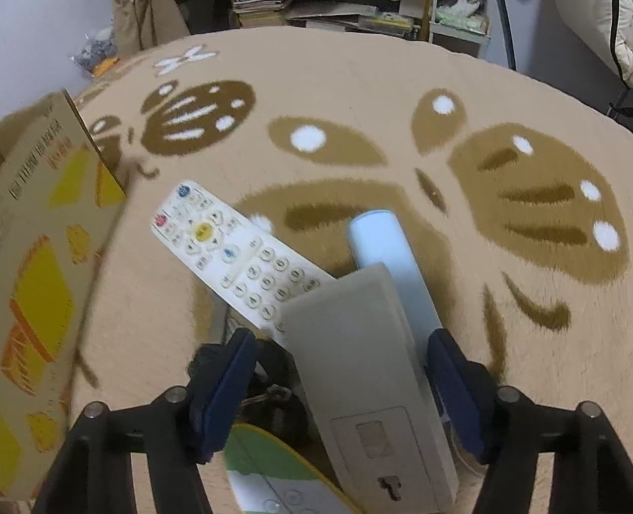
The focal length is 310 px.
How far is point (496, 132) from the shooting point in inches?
8.29

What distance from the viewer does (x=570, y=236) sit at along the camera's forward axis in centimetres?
15.7

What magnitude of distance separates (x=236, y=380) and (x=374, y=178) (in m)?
0.152

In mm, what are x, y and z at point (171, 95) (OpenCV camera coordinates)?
(-160, -173, 272)

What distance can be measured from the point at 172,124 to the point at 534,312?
31.8 centimetres

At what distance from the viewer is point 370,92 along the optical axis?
0.245 meters

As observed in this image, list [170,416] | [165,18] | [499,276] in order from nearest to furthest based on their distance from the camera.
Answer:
1. [170,416]
2. [499,276]
3. [165,18]

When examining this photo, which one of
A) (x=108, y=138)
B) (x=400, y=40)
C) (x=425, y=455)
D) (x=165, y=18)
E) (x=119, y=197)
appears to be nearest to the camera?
(x=425, y=455)

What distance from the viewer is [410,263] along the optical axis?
0.142 m

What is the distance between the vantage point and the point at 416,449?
0.093m

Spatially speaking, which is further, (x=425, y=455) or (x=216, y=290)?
(x=216, y=290)

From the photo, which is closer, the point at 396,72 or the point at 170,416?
the point at 170,416

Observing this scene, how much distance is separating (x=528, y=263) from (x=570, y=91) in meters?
1.376

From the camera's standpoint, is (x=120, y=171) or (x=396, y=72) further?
(x=396, y=72)

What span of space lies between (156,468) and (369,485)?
9.0 cm

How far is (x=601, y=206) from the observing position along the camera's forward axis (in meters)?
0.163

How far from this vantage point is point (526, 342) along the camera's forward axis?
132 millimetres

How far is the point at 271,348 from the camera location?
147 millimetres

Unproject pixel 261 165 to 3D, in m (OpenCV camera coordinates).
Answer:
(-0.040, -0.064, 0.208)

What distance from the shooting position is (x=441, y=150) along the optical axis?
20.2 cm

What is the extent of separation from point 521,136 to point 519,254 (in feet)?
0.414

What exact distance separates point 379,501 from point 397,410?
0.154 feet

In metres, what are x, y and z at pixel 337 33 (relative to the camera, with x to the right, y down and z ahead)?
(0.022, -0.305, 0.336)
